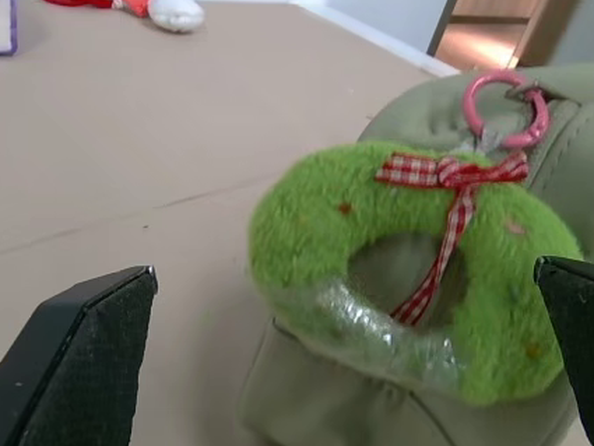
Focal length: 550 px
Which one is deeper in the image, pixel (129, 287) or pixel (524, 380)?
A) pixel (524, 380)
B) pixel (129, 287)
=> A)
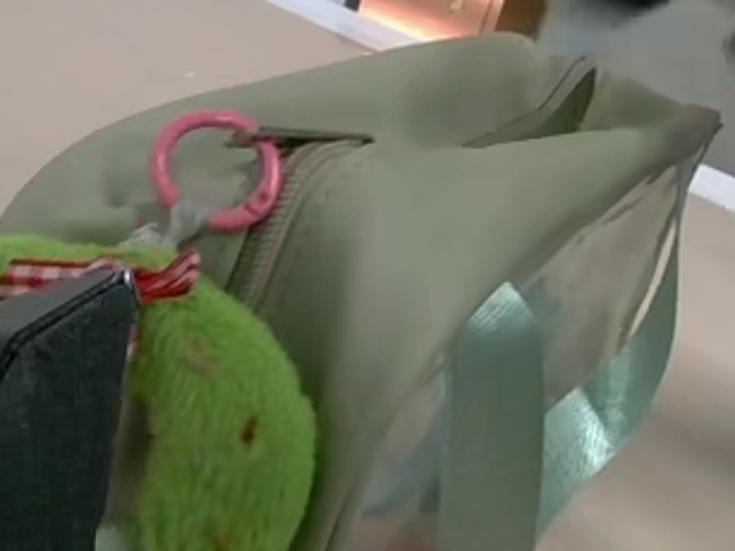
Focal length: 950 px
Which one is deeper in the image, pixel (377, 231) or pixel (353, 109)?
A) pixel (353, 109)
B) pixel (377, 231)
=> A)
